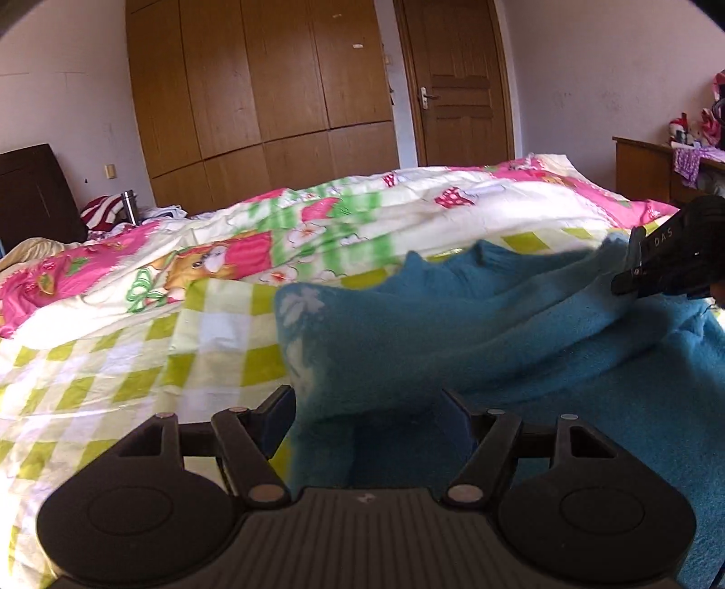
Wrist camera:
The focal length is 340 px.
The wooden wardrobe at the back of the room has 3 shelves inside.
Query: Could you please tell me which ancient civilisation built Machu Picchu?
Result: Machu Picchu was built by the Inca.
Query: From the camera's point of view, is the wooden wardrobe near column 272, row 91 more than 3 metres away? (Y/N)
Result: N.
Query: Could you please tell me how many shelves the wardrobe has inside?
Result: The wardrobe has 3 shelves inside.
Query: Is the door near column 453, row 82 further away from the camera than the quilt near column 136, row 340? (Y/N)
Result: Y.
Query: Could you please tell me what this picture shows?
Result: It shows a bedroom where black grippers are near a large piece of soft blue fabric on a bed with patterned bedding.
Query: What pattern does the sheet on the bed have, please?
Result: Yellow-green and white checks
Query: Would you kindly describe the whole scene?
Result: A bed with a checked sheet and a colourful floral cover fills the middle of the room, with a piece of blue fabric lying across it. Black grippers are visible at the bottom and on the right. Behind the bed are a brown wooden wardrobe, a wooden door and pale walls.
